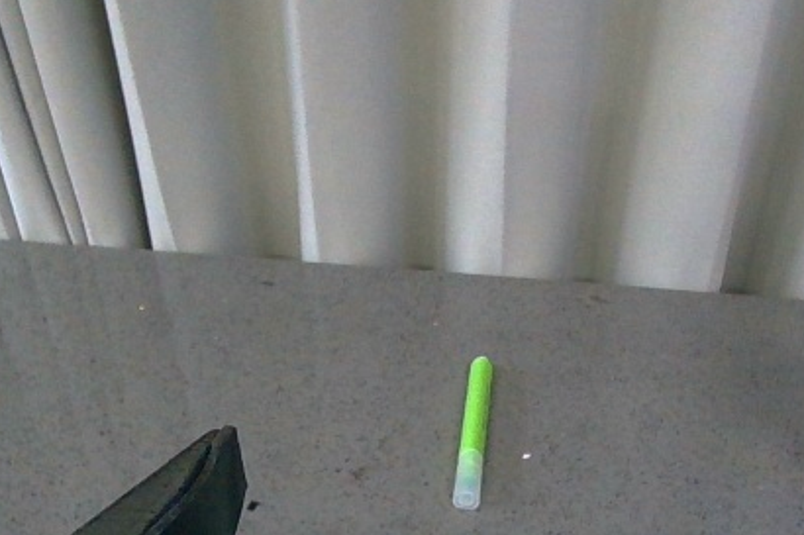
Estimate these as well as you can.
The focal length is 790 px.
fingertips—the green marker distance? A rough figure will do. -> Estimated at 37 centimetres.
